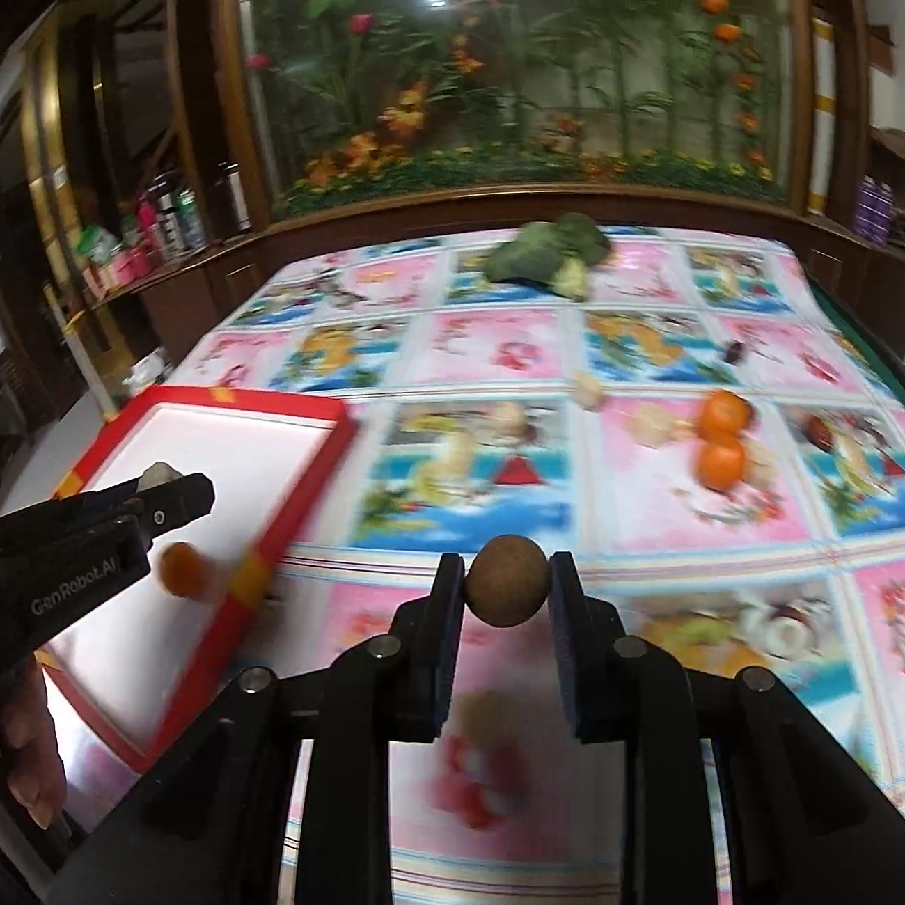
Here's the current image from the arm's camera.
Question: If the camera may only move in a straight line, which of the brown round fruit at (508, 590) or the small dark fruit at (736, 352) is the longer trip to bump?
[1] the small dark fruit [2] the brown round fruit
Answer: [1]

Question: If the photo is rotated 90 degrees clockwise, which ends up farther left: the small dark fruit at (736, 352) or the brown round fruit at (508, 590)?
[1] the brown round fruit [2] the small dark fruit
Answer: [1]

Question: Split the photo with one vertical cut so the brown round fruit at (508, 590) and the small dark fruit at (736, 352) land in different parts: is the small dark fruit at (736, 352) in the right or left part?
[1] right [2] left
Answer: [1]

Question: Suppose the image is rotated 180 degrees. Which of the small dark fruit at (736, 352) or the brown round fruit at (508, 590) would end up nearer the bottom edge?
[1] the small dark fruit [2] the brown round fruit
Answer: [1]

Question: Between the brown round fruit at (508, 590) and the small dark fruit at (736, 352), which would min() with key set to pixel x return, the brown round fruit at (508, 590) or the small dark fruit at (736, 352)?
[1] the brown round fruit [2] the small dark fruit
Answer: [1]

